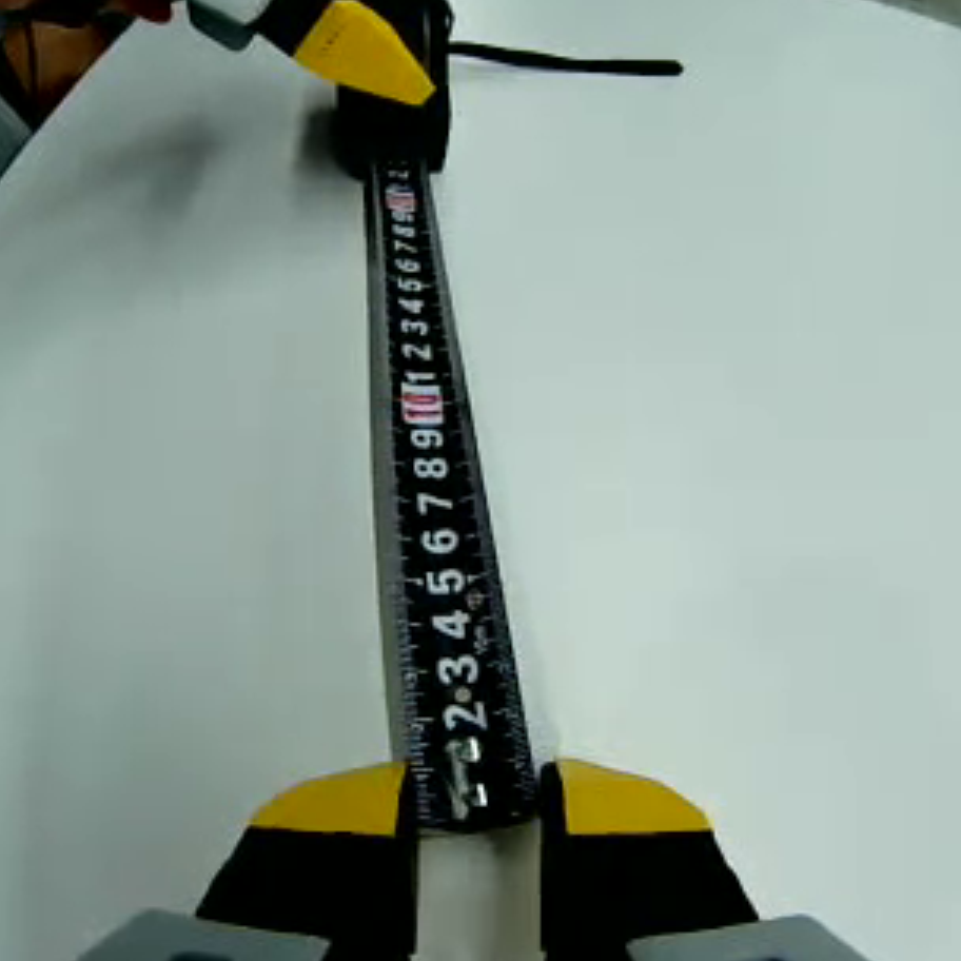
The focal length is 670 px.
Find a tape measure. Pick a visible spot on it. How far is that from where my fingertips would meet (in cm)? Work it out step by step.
Where the fingertips would meet: at (504, 743), depth: about 12.5 cm
Tape measure: at (469, 766), depth: about 11.2 cm
Forward = object depth - fingertip depth = 11.2 - 12.5 = -1.3 cm
Right of the fingertips: about -0.7 cm
Down from the fingertips: about -0.2 cm
Straight-line distance = sqrt(forward^2 + right^2 + down^2) = sqrt((-1.3)^2 + (-0.7)^2 + (-0.2)^2) = 1.5 cm
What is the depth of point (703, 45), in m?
0.375
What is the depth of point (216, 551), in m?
0.158
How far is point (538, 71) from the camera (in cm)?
33.0
